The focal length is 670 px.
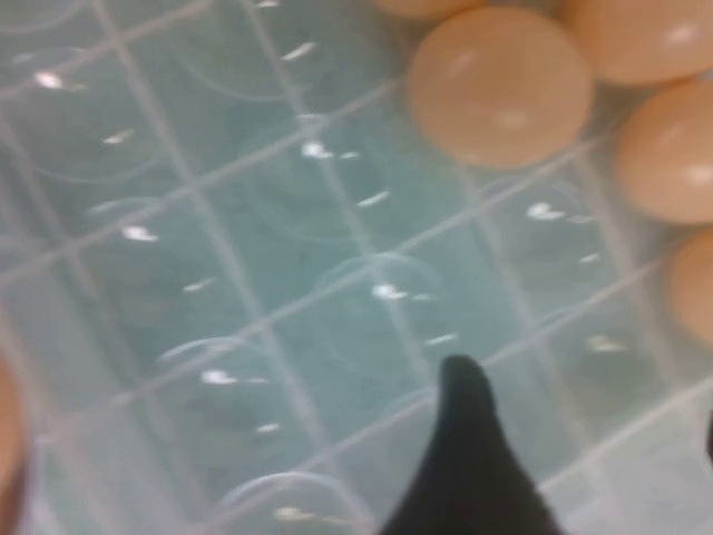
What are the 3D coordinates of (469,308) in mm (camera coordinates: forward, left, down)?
(227, -41, 11)

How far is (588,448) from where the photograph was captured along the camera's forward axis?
236 millimetres

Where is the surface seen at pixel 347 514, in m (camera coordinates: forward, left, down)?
(0.221, 0.000, 0.078)

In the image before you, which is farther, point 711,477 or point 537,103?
point 711,477

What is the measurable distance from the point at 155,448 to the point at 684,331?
7.34 inches

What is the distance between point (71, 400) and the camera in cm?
20.6

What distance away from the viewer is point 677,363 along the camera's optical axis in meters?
0.243

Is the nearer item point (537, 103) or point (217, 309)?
point (537, 103)

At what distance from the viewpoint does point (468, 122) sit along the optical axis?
0.612ft

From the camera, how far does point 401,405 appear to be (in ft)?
0.738

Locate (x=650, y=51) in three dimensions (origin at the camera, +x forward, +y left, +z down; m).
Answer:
(0.197, -0.088, -0.065)

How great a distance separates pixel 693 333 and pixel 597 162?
0.066 m

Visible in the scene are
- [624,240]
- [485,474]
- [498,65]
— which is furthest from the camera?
[624,240]

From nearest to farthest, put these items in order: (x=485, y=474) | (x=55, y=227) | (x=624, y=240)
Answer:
(x=485, y=474) < (x=55, y=227) < (x=624, y=240)

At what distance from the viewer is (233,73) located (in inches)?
8.40

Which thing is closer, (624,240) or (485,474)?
(485,474)

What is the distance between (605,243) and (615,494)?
3.43 inches

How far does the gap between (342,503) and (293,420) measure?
0.032 meters

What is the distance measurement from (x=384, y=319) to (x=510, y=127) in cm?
7.4

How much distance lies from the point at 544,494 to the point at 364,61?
0.158 meters

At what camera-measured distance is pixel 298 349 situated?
218 mm

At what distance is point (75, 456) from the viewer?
0.206 meters

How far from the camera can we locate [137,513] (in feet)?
0.681
